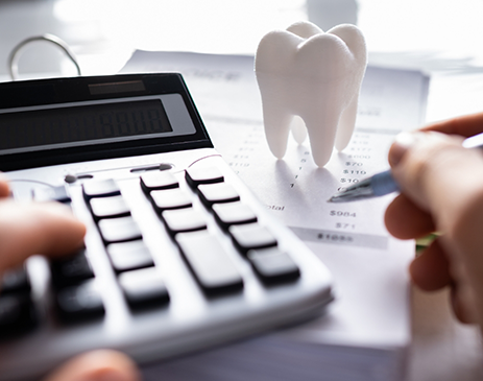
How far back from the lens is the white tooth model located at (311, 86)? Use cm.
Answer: 29 centimeters
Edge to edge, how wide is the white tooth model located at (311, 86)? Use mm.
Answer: 39 millimeters
